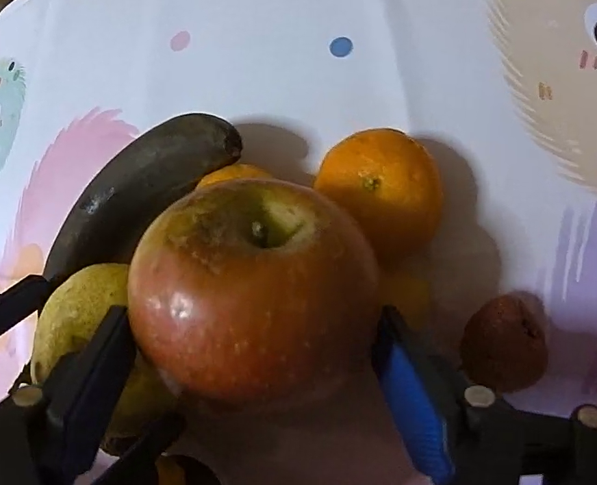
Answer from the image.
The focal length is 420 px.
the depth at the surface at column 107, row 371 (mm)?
88 mm
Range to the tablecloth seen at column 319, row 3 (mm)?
176 mm
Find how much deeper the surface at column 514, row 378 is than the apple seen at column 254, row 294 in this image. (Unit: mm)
35 mm
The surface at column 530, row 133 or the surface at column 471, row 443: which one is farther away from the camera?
the surface at column 530, row 133
